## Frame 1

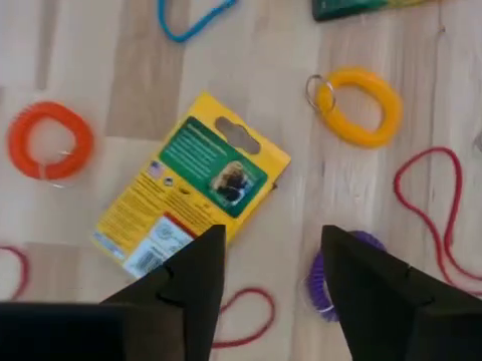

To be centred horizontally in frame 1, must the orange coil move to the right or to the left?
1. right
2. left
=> 1
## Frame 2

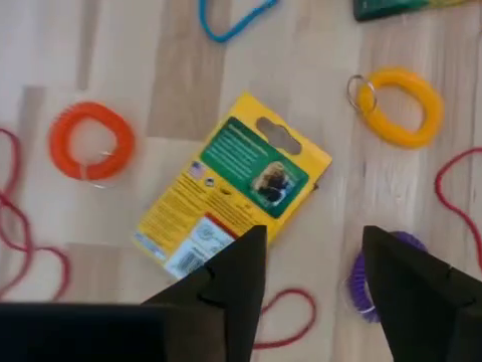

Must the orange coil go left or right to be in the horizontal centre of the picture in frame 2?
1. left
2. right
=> 2
